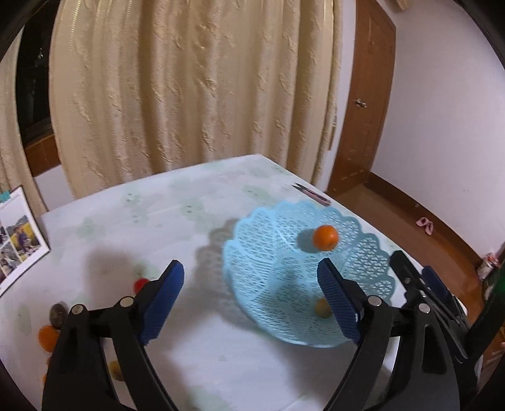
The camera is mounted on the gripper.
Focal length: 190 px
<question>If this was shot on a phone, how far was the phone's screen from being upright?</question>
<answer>About 37°</answer>
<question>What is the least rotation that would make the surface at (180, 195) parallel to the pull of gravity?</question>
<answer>About 90°</answer>
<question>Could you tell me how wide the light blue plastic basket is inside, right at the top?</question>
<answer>About 20 centimeters</answer>
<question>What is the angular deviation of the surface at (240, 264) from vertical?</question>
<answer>About 36°</answer>
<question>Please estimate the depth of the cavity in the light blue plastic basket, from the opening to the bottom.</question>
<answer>About 5 centimeters</answer>
